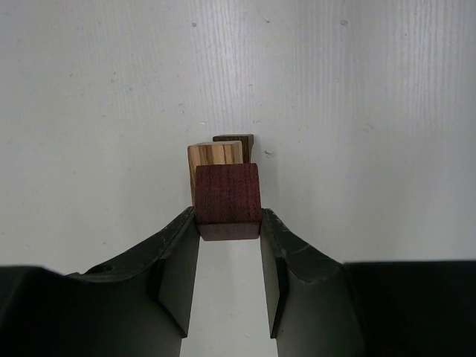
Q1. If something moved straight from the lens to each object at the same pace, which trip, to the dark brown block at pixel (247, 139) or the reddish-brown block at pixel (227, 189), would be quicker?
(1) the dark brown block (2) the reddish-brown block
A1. 2

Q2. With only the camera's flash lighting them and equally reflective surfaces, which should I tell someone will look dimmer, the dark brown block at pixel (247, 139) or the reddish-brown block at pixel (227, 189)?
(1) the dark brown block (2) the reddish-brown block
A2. 1

